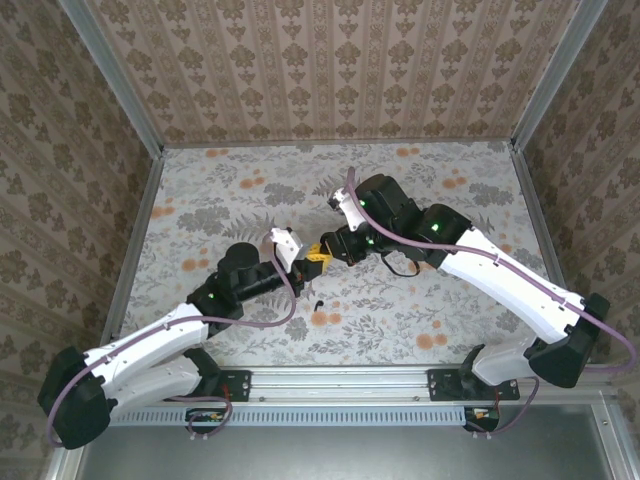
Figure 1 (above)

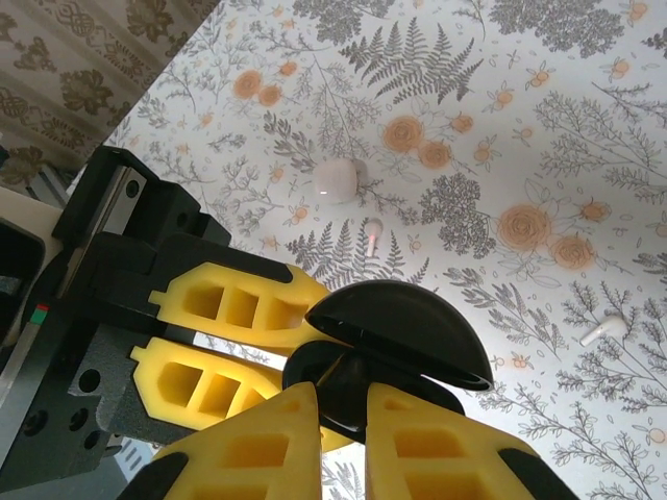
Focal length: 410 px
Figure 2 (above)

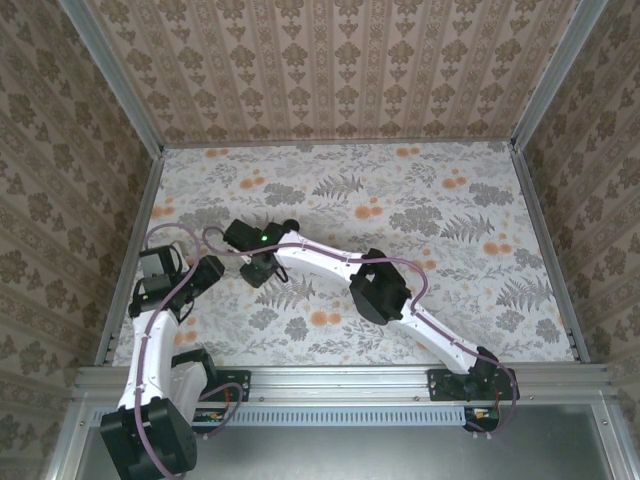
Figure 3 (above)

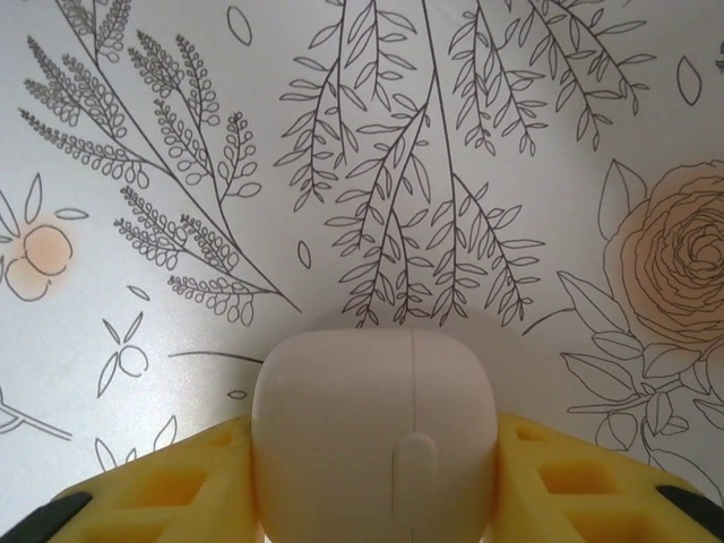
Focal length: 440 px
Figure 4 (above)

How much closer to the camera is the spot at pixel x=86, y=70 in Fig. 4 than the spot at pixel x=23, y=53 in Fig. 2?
41.8 centimeters
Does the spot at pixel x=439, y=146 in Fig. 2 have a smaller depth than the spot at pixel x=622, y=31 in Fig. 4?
nope
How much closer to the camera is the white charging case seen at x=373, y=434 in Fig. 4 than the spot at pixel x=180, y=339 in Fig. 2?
5.2 centimeters
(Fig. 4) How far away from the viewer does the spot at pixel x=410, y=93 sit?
8.8 centimeters
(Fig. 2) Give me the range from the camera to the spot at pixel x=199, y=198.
47.8 centimeters
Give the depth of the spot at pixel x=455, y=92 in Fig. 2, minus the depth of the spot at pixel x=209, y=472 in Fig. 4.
32.8 centimeters
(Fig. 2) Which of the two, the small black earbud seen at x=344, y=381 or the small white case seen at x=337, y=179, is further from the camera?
the small white case
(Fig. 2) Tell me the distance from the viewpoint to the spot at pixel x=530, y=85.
37.3 centimeters
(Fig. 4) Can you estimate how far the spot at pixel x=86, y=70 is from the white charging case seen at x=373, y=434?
9.1 centimeters
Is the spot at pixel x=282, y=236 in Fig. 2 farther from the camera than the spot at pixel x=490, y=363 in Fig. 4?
yep
